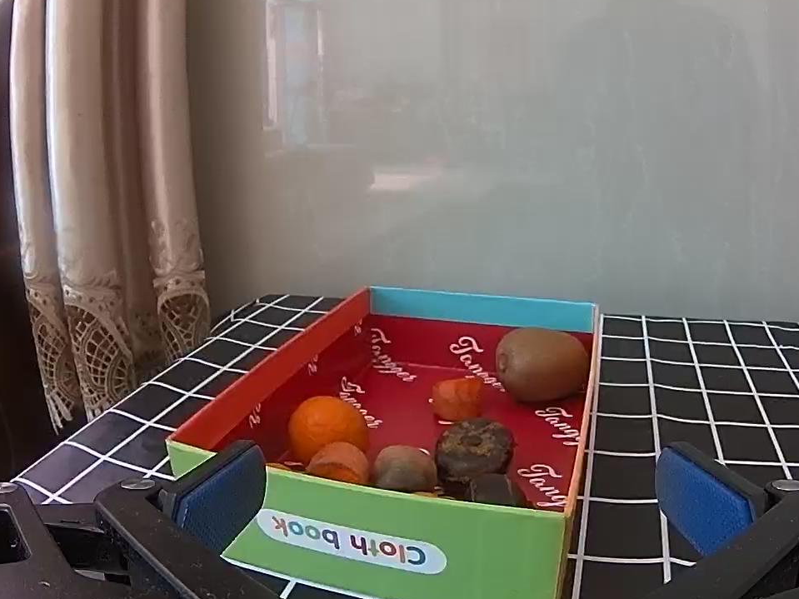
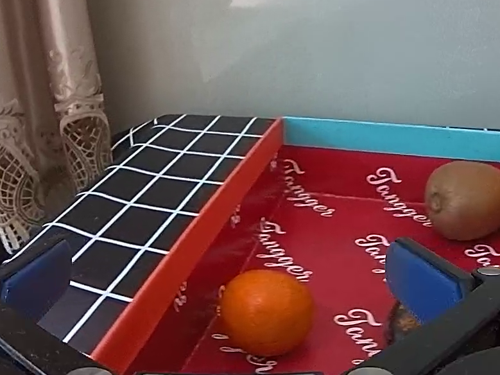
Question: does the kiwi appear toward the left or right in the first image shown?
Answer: right

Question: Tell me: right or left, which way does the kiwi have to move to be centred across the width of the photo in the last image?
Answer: left

